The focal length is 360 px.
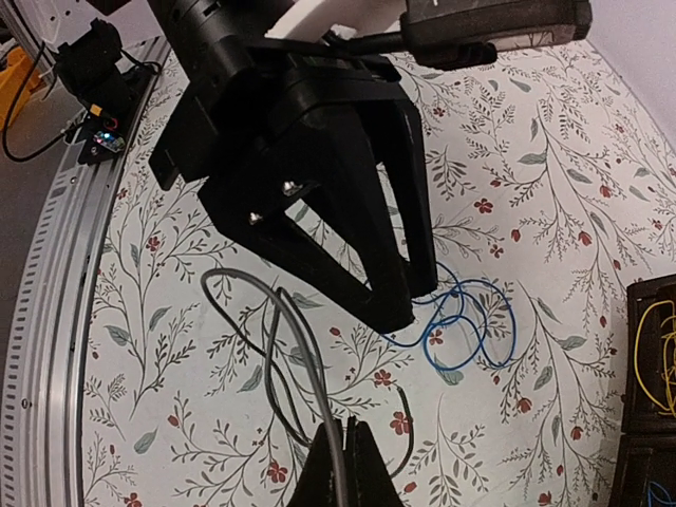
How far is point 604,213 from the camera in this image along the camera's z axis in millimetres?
292

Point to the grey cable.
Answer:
(315,364)

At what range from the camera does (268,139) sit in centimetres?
10.8

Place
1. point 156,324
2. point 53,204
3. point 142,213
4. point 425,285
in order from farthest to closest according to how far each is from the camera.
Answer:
point 53,204 → point 142,213 → point 156,324 → point 425,285

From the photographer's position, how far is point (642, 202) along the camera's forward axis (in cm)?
29.4

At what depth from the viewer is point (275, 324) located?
272mm

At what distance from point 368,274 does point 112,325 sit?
27.6cm

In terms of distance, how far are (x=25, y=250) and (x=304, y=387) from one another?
1.270 ft

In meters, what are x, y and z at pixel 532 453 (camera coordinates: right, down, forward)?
(0.141, 0.148, 0.209)

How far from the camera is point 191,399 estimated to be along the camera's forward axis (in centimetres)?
24.8

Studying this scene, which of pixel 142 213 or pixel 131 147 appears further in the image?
pixel 131 147

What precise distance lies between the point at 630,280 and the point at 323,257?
303mm

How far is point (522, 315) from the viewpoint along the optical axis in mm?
258

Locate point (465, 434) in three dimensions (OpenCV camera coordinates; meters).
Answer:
(0.089, 0.130, 0.222)

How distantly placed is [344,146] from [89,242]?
0.353 m

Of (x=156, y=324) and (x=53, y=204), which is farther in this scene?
(x=53, y=204)

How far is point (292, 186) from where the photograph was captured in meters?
0.112

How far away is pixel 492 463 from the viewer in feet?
0.690
